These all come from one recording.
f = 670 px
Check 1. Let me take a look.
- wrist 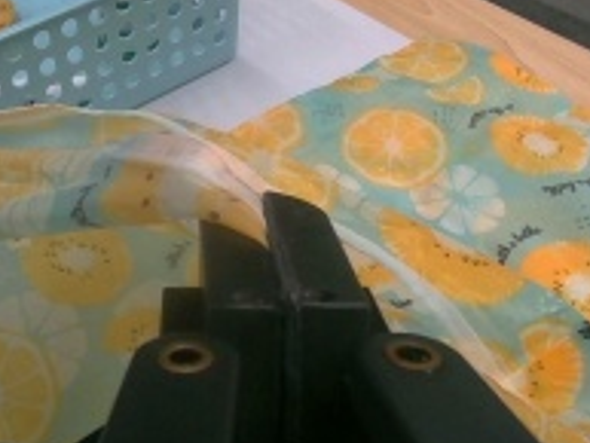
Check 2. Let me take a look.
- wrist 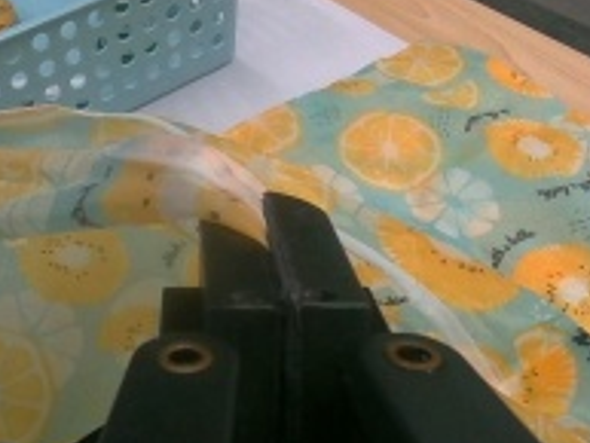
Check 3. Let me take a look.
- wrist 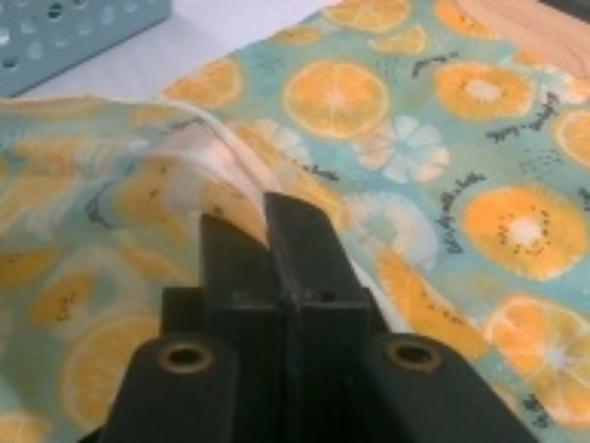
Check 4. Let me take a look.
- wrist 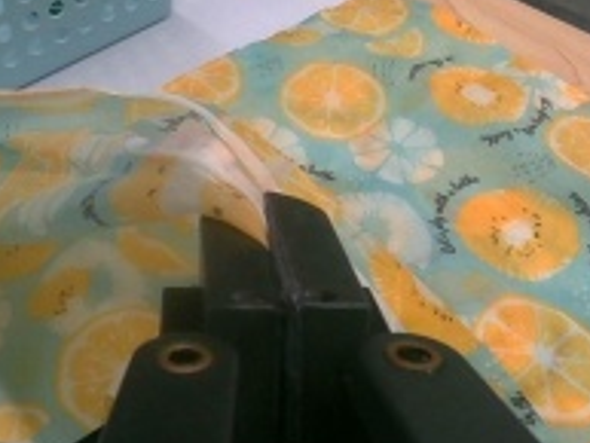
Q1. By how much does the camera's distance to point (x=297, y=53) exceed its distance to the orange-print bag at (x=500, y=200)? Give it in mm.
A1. 51

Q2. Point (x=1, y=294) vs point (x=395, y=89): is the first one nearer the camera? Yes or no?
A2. Yes.

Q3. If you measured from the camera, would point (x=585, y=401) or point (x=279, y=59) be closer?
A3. point (x=585, y=401)

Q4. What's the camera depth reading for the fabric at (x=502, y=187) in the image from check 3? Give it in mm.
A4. 298

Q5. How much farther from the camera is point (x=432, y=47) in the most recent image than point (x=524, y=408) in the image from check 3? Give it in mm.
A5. 120

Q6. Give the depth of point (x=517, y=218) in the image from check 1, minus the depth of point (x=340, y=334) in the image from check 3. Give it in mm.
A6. 238

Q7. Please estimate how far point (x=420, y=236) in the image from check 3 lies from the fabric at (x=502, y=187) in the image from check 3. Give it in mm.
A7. 46

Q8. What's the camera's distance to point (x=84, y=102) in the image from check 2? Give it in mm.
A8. 340

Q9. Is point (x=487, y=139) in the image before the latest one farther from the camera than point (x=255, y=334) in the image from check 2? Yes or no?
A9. Yes.

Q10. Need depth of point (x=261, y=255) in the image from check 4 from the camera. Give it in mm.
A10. 105

